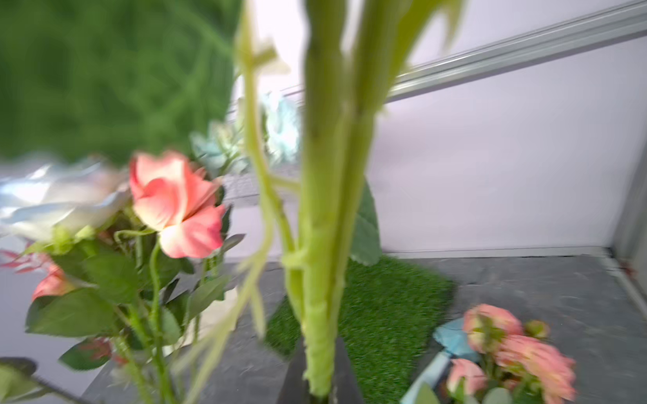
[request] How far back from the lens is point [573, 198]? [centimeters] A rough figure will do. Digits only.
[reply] 50
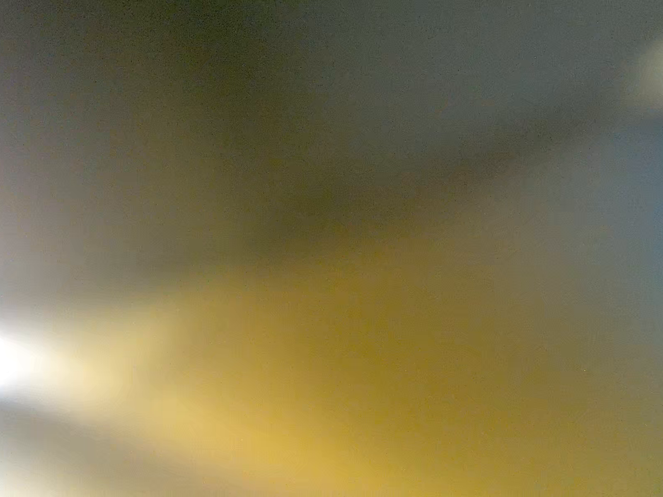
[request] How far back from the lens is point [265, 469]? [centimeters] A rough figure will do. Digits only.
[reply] 7
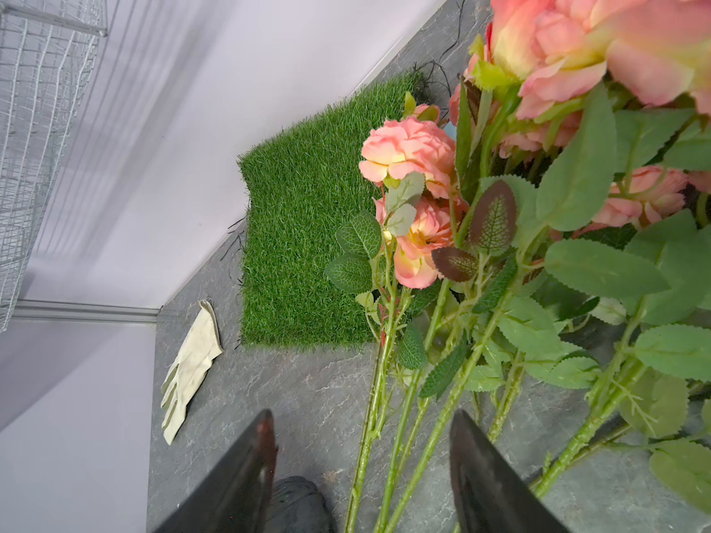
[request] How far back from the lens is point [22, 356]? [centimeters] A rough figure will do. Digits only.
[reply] 63
